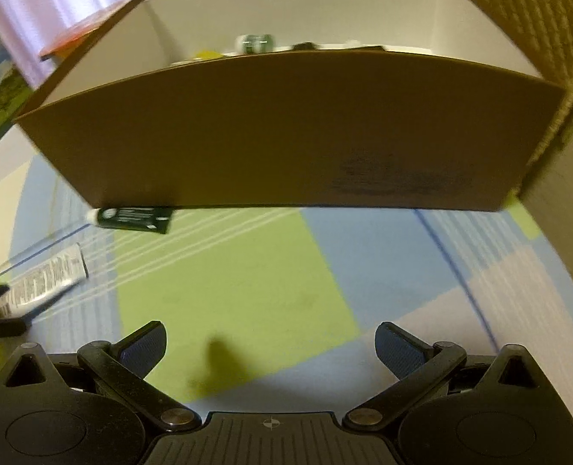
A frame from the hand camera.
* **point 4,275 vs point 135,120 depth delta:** 7.5cm
